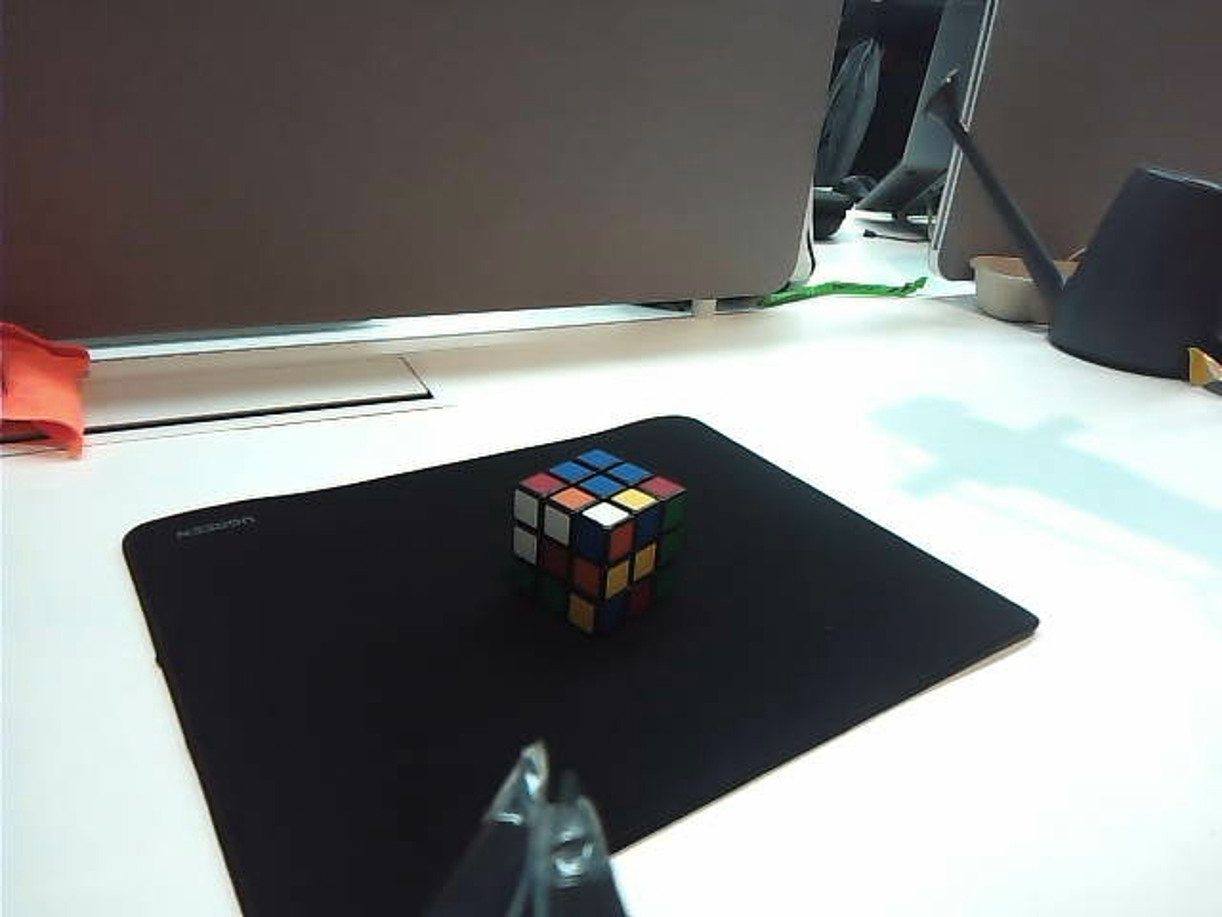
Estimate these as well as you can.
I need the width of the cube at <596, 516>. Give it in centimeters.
Roughly 7.8 centimeters.

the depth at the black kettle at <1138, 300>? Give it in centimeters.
Roughly 79.6 centimeters.

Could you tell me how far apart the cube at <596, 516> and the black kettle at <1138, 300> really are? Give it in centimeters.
Roughly 66.5 centimeters.

